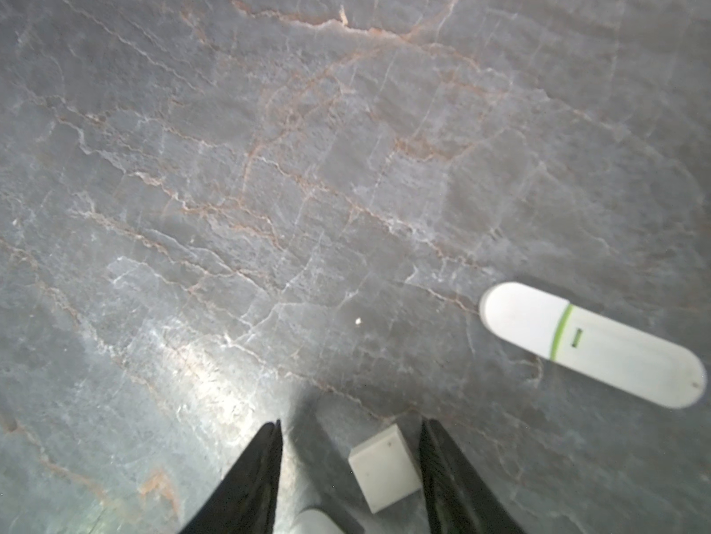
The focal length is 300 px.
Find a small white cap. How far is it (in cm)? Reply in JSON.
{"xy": [385, 466], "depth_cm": 9.3}
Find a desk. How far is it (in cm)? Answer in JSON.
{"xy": [256, 208], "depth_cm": 11.3}
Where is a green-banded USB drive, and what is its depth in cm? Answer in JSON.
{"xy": [593, 344], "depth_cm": 8.6}
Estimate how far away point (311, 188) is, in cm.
11.0
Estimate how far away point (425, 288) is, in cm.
10.1
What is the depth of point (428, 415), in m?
0.098
